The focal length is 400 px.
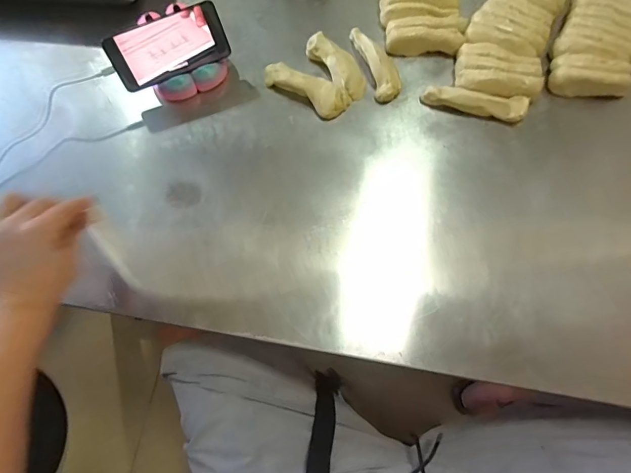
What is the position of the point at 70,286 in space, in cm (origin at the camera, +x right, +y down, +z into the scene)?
(-27.4, 5.6, 44.2)

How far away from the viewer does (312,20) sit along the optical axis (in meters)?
0.65

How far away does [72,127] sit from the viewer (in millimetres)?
586

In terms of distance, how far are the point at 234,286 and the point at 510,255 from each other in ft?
1.21

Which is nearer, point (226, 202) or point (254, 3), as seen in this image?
point (226, 202)

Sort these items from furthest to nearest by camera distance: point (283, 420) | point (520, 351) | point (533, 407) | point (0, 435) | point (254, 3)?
point (254, 3), point (533, 407), point (283, 420), point (520, 351), point (0, 435)

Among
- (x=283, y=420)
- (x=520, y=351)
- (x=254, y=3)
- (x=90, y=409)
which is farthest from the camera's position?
(x=90, y=409)

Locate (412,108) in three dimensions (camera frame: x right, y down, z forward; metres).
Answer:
(0.147, -0.193, 0.598)

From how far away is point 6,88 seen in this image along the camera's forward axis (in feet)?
2.01

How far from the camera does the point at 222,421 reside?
52.9 centimetres

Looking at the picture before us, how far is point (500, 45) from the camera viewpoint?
1.994 feet

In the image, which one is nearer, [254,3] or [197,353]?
[197,353]

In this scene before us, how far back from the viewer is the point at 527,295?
1.667ft

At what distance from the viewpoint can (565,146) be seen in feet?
1.90

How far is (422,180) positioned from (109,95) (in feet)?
1.59

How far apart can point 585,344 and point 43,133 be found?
31.23 inches

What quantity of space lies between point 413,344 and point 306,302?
0.14 meters

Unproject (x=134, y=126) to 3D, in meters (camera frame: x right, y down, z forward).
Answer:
(-0.270, -0.164, 0.591)

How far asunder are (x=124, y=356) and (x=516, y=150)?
1.14m

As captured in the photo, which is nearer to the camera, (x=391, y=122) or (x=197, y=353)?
(x=197, y=353)

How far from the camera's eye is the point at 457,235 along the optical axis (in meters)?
0.54

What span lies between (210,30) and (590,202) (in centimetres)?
59.7

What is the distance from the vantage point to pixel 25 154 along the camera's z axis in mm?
580
